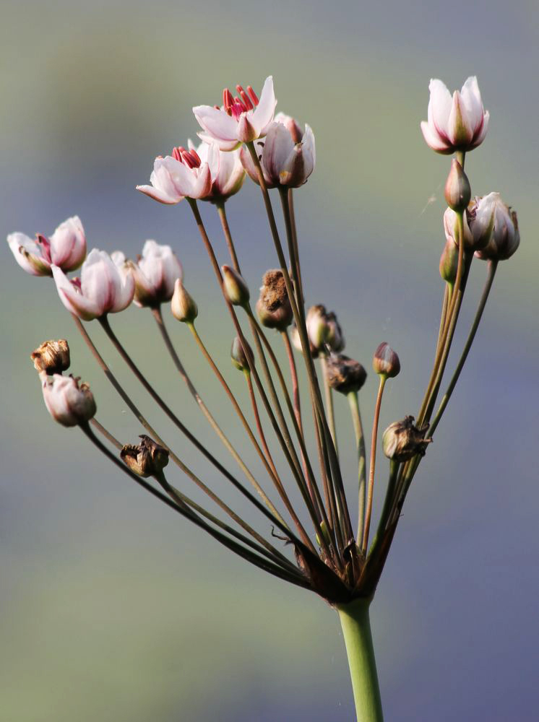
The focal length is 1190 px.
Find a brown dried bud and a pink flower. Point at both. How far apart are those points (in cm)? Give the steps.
Brown dried bud: at (274, 302), depth ≈ 24.9 cm
Pink flower: at (238, 117), depth ≈ 23.0 cm
Difference in the image plane ≈ 3.5 cm
Depth difference = 24.9 − 23.0 = 1.9 cm
Straight-line distance = √(difference in the image plane² + depth difference²) = √(3.5² + 1.9²) = 4.0 cm
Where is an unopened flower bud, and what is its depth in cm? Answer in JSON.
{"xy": [501, 232], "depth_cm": 23.1}
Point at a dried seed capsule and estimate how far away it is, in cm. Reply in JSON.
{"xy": [404, 440], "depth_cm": 21.5}
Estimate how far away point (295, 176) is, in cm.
22.9
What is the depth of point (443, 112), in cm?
23.5
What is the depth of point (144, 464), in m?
0.22
